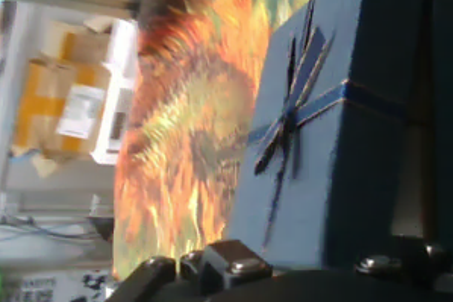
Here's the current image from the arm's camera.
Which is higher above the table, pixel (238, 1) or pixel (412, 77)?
pixel (412, 77)
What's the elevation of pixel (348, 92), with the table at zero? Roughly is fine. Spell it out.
thirteen centimetres
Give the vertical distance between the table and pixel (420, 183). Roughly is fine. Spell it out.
nine centimetres
